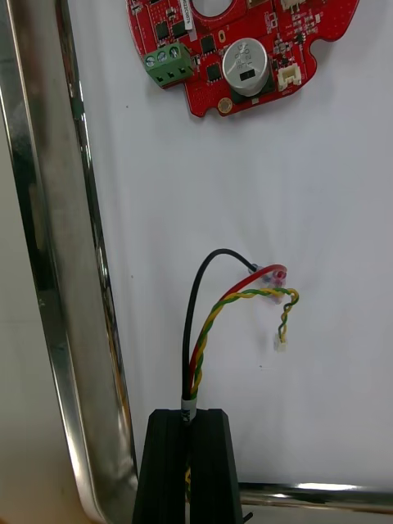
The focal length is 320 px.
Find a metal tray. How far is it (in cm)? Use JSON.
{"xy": [49, 246], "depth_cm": 13.5}
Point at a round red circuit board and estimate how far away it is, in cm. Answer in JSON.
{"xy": [237, 49], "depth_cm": 11.1}
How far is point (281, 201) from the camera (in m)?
0.145
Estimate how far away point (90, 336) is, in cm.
15.7
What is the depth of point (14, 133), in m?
0.126
